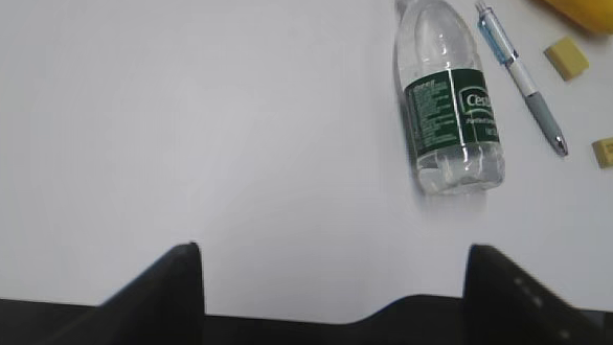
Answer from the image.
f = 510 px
**If the bottle @ (452, 130) gets towed away from the middle of the image, which side goes first, left or right?
(a) right
(b) left**
(a) right

**Reading the image from its left edge, does the bottle @ (452, 130) come later than the small yellow eraser block @ (564, 54)?
(a) no
(b) yes**
(a) no

